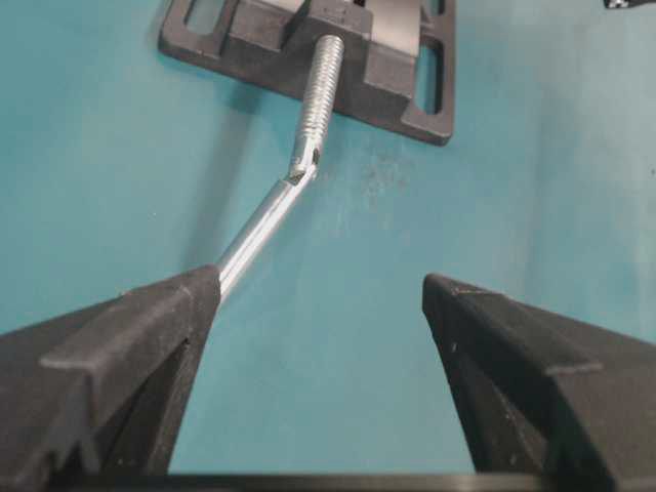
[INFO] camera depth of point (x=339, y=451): 259mm
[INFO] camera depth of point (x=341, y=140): 343mm
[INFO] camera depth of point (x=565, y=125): 409mm
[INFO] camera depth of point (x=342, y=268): 303mm
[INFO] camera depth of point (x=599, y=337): 108mm
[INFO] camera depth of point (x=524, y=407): 108mm
